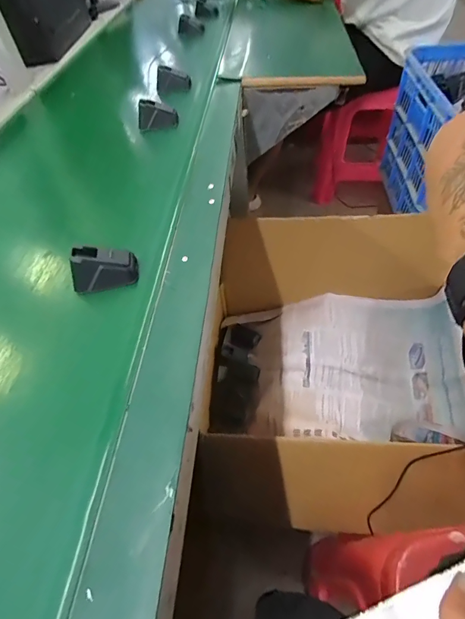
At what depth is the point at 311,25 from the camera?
1071mm

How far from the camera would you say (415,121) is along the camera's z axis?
811 mm

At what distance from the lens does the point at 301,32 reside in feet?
3.605

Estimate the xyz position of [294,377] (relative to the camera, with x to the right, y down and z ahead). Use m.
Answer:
(0.126, 0.139, 0.745)

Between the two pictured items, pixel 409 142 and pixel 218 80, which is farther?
pixel 409 142

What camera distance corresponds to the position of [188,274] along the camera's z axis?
402 mm

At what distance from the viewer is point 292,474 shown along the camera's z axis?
0.617 meters

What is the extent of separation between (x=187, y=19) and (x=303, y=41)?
14.20 inches

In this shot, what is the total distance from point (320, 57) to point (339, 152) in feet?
1.205

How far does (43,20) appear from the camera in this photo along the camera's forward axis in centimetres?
85.1

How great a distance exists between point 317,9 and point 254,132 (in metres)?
0.565

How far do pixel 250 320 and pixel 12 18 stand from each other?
802 millimetres

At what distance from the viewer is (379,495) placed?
0.598 metres

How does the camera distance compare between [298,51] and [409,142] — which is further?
[298,51]

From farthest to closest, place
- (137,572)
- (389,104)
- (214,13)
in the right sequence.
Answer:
(389,104), (214,13), (137,572)

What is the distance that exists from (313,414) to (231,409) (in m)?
0.160

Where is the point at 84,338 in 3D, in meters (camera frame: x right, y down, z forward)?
(-0.482, 0.096, 1.181)

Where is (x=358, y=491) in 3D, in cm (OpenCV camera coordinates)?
(20.9, 30.3, 60.4)

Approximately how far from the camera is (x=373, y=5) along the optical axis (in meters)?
1.135

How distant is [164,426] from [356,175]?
1.415 metres

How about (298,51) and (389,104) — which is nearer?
(298,51)

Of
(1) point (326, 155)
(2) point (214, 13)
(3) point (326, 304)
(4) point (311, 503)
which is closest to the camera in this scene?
(4) point (311, 503)

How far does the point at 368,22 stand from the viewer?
1.180 metres
